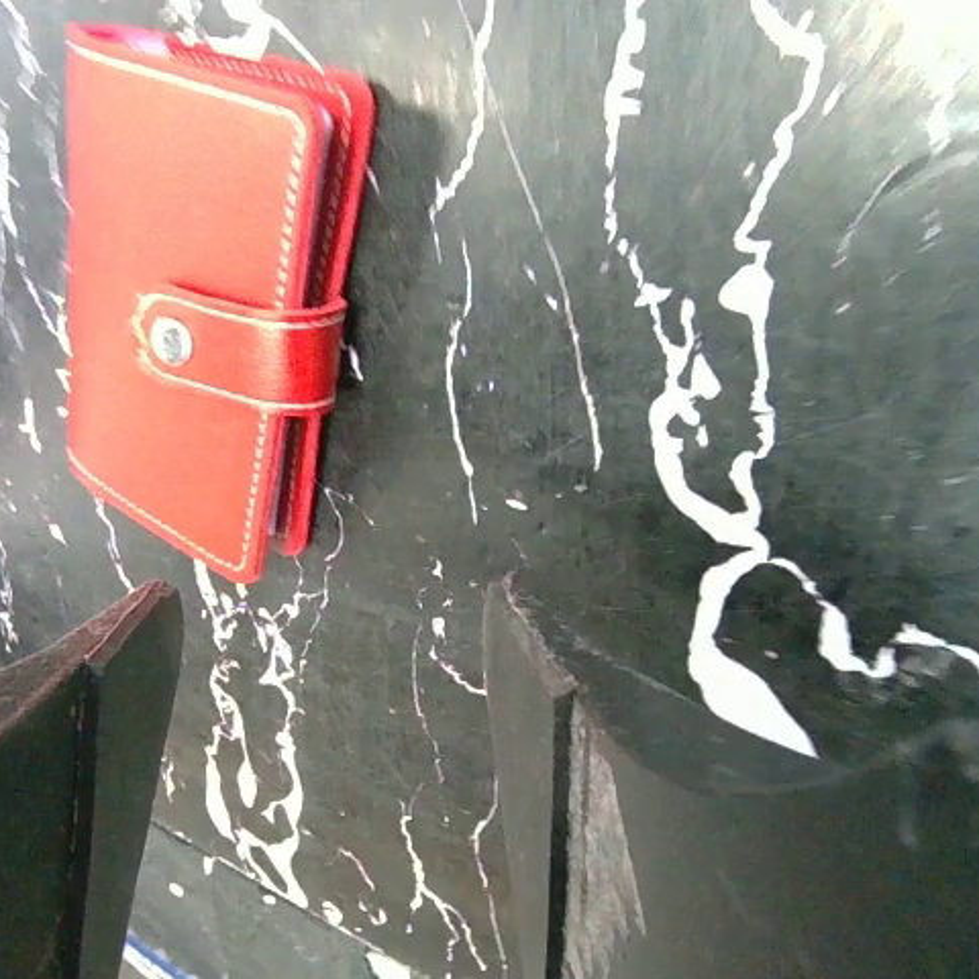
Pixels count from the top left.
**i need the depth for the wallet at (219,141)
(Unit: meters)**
0.163 m

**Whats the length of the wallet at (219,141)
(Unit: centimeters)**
10.6 cm

